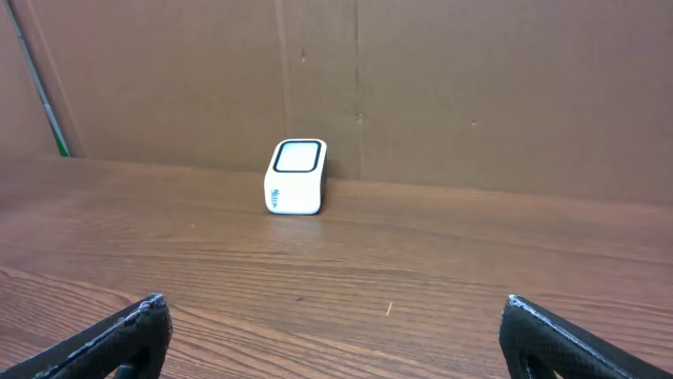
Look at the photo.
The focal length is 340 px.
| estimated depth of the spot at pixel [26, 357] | 31.6 centimeters |
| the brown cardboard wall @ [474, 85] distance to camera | 54.0 centimeters |
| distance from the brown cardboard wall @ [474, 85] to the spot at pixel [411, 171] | 17.8 centimeters |
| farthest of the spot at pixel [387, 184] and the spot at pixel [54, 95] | the spot at pixel [54, 95] |
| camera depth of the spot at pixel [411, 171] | 63.0 centimeters |
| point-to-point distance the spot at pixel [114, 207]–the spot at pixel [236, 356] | 43.8 centimeters |
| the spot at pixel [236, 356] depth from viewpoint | 30.6 centimeters |
